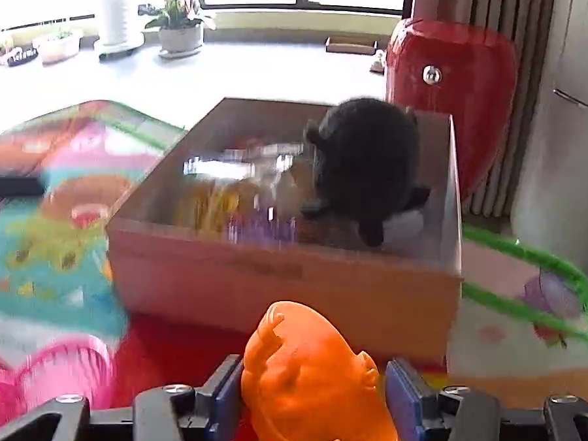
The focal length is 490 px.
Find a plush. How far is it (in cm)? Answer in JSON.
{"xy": [364, 142], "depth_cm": 29.5}
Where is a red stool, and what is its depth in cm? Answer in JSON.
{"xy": [455, 68], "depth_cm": 78.4}
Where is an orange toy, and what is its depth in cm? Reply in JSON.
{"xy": [313, 399], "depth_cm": 11.7}
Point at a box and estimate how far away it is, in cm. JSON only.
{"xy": [390, 305], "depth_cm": 24.4}
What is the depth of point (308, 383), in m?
0.118
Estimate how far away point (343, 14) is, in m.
2.617
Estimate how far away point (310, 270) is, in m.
0.242
